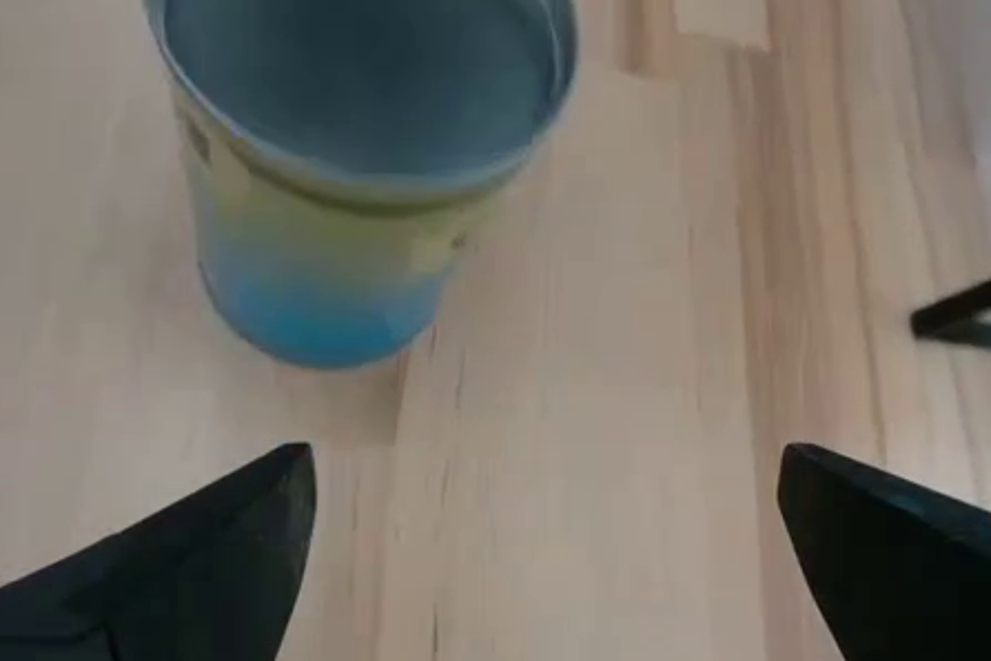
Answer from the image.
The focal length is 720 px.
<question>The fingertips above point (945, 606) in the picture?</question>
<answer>Yes.</answer>
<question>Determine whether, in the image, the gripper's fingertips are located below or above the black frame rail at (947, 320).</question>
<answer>In the image, the gripper's fingertips are below the black frame rail at (947, 320).</answer>
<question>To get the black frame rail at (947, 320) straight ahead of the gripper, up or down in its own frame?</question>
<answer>You'd move down.</answer>
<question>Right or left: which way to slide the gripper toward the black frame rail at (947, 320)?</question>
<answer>Should be right.</answer>
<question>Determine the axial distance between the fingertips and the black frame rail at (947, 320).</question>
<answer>Still 13.4 cm.</answer>
